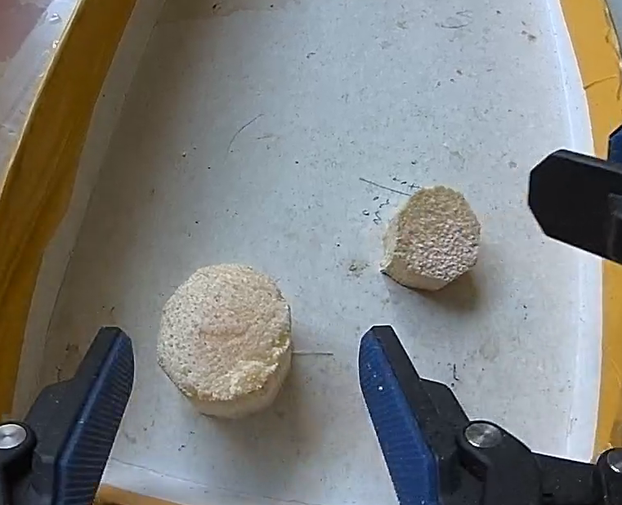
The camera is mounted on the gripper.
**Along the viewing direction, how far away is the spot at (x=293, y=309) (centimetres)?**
15.8 centimetres

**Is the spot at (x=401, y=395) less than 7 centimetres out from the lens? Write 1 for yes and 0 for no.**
0

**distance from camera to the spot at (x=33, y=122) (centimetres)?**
11.8 centimetres

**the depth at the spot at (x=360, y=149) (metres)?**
0.178 metres

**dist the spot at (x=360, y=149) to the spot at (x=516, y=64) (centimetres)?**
8.9 centimetres

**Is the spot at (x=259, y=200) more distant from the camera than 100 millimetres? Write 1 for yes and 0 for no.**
1

